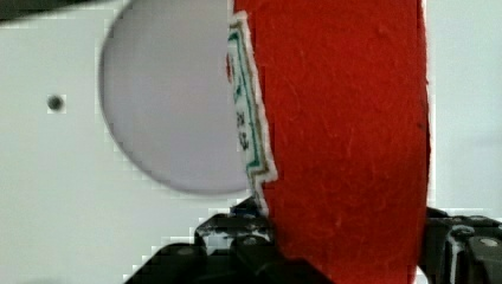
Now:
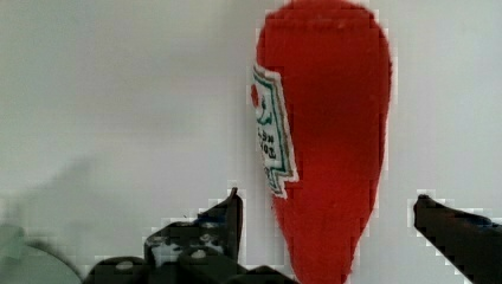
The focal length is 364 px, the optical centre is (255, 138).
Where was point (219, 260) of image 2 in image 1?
on the gripper
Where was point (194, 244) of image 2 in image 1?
on the gripper
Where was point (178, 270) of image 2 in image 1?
on the gripper
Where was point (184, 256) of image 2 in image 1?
on the gripper
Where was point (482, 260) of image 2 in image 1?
on the gripper
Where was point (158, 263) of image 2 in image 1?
on the gripper
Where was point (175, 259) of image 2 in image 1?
on the gripper
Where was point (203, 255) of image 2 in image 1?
on the gripper
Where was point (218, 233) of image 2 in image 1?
on the gripper
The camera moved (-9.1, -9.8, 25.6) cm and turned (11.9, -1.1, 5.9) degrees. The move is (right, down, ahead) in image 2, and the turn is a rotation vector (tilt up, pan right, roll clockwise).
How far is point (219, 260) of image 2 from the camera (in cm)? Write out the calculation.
Same point in image 1: it moves with the camera, so can't triangulate
Depth: about 9.7 cm
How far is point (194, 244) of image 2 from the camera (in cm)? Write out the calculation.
Same point in image 1: it moves with the camera, so can't triangulate
Depth: about 10.9 cm
